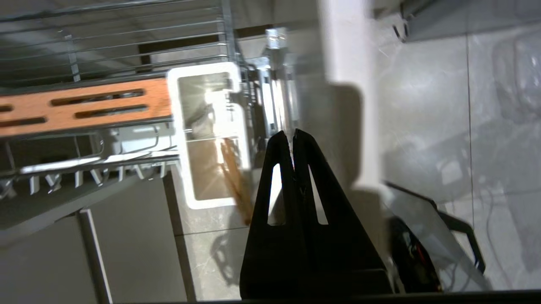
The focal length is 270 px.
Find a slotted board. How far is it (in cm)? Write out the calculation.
Position in the image: (47, 111)
Edge pixels: (81, 87), (86, 126)
Size in pixels = √((86 - 81)² + (126 - 87)²) = 39 px
True size ≈ 4.8 cm
Depth = focal length × true size / size in pixels = 270 × 4.8 / 39 = 33.2 cm
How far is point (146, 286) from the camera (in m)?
0.653
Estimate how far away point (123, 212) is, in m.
0.604
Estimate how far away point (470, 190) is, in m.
0.892
